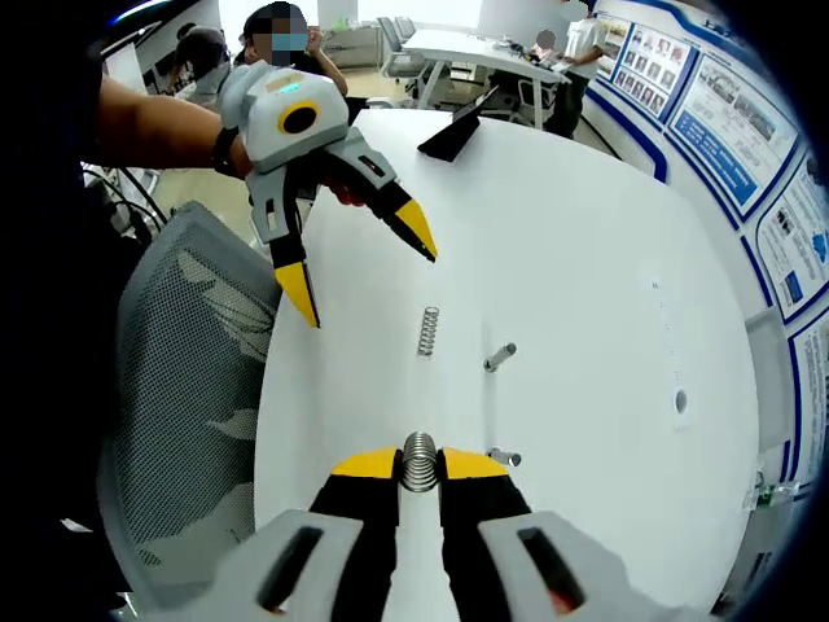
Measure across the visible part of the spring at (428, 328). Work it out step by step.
Actual size ≈ 5.3 cm
Opposite edges: (424, 355), (432, 307)
Size in pixels = √((432 − 424)² + (355 − 307)²) = 49 px
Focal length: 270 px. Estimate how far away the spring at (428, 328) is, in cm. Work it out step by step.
Depth = focal length × actual size / size in pixels = 270 × 5.3 / 49 = 29.2 cm
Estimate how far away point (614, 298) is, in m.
0.33
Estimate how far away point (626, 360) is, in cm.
29.2
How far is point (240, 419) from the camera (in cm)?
25.4
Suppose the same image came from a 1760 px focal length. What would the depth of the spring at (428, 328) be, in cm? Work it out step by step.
Depth = focal length × actual size / size in pixels = 1760 × 5.3 / 49 = 190.4 cm
